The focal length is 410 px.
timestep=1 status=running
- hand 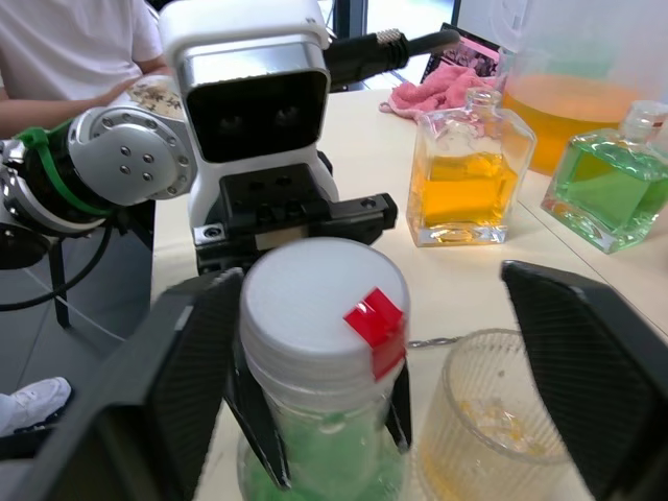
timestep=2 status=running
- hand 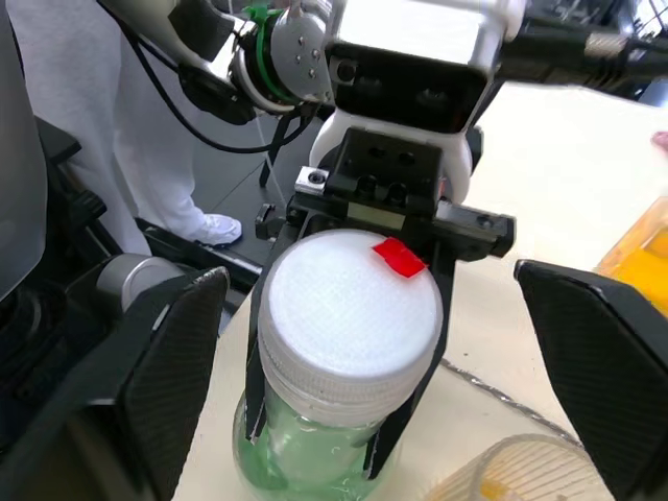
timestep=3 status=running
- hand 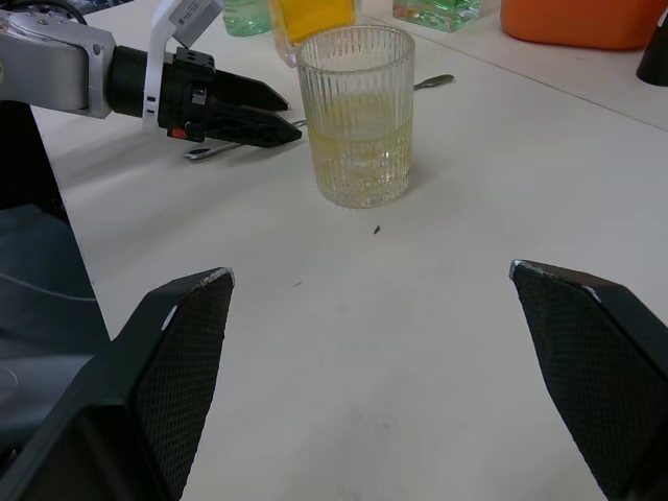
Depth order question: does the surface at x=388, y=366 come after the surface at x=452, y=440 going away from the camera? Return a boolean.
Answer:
true
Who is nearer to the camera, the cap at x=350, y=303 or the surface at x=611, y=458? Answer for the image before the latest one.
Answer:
surface at x=611, y=458
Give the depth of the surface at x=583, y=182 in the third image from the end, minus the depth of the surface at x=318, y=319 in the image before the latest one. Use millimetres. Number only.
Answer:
318
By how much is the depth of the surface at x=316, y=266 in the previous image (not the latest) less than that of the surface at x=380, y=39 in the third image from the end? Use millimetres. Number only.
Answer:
63
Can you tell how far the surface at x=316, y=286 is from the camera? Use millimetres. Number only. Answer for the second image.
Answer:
93
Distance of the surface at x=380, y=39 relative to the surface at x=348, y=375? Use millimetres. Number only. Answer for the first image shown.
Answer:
131
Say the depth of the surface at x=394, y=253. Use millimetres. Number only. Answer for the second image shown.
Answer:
97
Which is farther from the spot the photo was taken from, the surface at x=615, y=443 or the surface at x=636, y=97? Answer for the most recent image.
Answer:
surface at x=636, y=97
